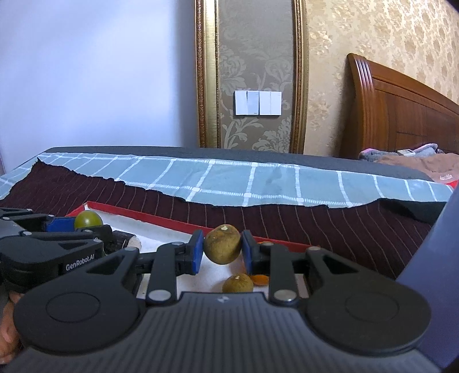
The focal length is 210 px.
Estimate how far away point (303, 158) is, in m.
0.480
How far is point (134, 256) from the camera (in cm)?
8.0
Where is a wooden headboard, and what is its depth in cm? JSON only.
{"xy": [396, 113], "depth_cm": 73.0}
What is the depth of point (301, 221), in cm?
28.1
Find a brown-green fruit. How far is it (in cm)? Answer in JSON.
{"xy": [222, 242], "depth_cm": 12.7}
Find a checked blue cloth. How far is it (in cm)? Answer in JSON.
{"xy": [212, 182], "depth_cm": 39.9}
